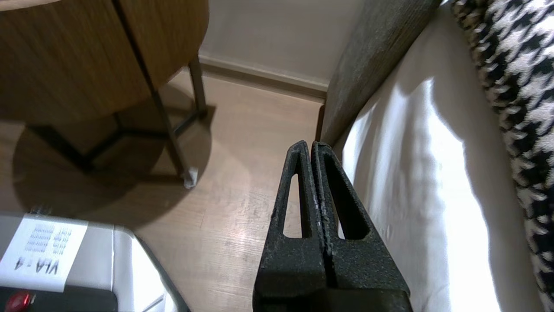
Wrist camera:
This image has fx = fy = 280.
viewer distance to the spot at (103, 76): 32.6 centimetres.
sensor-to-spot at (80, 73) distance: 30.8 centimetres.
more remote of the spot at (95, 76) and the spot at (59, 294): The spot at (59, 294).
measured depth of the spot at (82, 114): 35.0 centimetres.
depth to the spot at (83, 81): 31.7 centimetres.
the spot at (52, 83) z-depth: 30.2 centimetres.
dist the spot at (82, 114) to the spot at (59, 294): 33.3 centimetres.
